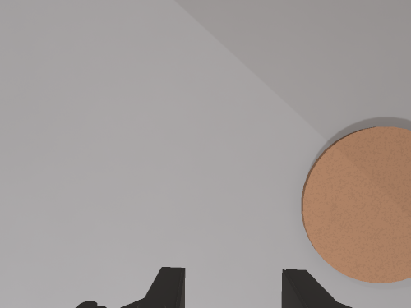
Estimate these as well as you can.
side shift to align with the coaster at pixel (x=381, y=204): 10.4 cm right.
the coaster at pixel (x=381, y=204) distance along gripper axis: 10.2 cm.
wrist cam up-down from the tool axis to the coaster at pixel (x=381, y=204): 0.8 cm up.
